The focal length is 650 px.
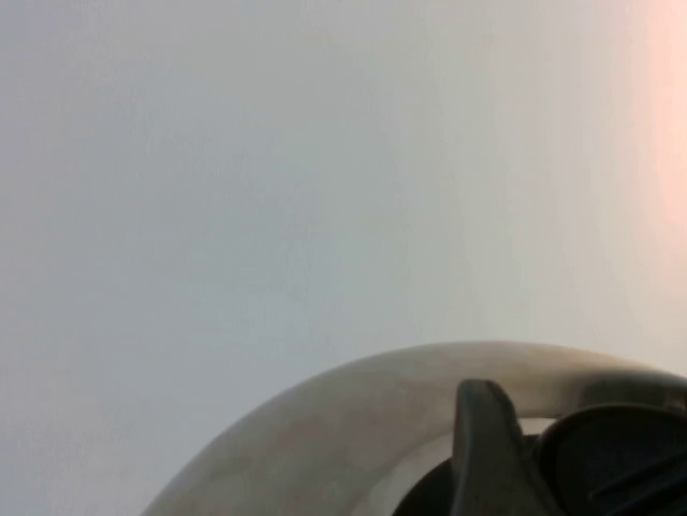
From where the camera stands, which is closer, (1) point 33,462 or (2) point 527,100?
(1) point 33,462

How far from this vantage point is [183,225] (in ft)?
1.32

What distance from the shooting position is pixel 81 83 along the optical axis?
35.9cm

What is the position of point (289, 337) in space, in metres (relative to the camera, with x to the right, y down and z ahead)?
(-0.034, 0.047, 0.436)

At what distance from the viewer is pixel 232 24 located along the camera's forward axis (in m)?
0.39

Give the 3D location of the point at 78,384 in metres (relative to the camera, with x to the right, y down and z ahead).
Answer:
(-0.151, 0.068, 0.379)

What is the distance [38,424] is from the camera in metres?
0.36

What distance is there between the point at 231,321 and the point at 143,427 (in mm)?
83

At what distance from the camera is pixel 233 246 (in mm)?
415

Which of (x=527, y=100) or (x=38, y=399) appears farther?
(x=527, y=100)

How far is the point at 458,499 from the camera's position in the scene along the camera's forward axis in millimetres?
76

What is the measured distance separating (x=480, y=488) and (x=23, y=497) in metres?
0.35

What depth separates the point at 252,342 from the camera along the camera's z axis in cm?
42.5

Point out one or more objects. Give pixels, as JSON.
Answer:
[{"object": "knob", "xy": [617, 457]}]

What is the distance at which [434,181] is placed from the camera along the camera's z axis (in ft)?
1.56

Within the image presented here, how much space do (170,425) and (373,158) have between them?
221 millimetres

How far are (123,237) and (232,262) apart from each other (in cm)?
6.8
